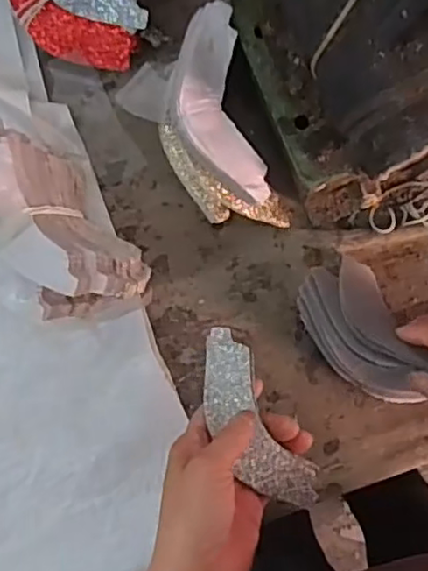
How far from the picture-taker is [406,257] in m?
0.510

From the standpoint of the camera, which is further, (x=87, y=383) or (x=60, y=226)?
(x=87, y=383)

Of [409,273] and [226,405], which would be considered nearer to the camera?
[226,405]

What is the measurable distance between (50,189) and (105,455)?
212mm

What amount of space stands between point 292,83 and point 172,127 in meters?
0.091

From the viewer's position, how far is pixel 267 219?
0.496m

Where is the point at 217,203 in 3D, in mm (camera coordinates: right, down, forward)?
(3, -60, 478)

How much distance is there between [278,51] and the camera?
45.1 cm

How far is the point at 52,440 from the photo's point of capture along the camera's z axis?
53.1 cm

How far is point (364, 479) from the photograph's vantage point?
1.670 feet

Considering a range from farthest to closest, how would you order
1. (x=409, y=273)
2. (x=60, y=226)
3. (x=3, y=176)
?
(x=409, y=273) > (x=60, y=226) > (x=3, y=176)

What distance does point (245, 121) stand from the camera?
0.530m

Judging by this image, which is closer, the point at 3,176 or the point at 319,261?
the point at 3,176

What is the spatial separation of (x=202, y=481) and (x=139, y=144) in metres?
0.282

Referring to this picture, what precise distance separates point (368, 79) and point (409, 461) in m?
0.297

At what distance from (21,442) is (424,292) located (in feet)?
1.125

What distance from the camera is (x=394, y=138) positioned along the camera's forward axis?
364mm

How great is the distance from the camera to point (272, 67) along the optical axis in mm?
453

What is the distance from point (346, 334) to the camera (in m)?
0.449

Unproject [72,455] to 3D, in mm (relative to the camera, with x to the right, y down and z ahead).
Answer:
(-114, 137, 527)

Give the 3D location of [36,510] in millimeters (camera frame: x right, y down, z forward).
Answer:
(-143, 181, 528)

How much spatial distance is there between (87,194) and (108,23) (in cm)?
13.3

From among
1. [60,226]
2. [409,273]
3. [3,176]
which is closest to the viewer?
[3,176]
